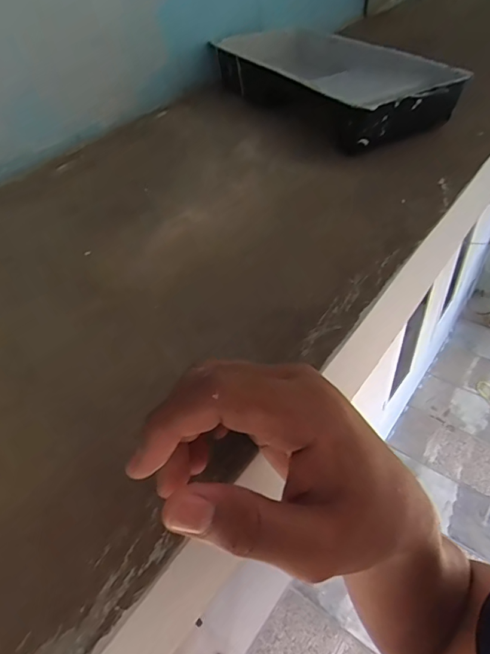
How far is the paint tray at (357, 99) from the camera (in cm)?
54.3
